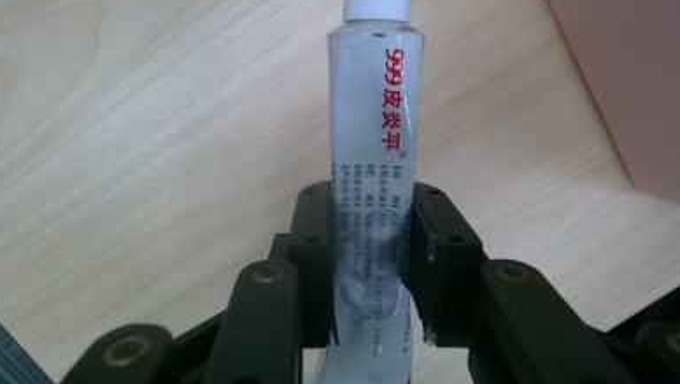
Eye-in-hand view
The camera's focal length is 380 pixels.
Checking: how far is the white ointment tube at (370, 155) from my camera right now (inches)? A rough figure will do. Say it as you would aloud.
Four inches
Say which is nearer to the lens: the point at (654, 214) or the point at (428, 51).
The point at (428, 51)
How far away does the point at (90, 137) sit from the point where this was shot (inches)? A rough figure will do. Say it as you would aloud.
Six inches
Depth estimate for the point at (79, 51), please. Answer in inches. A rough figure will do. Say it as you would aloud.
Six inches
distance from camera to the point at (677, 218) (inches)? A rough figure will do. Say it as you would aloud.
Eight inches
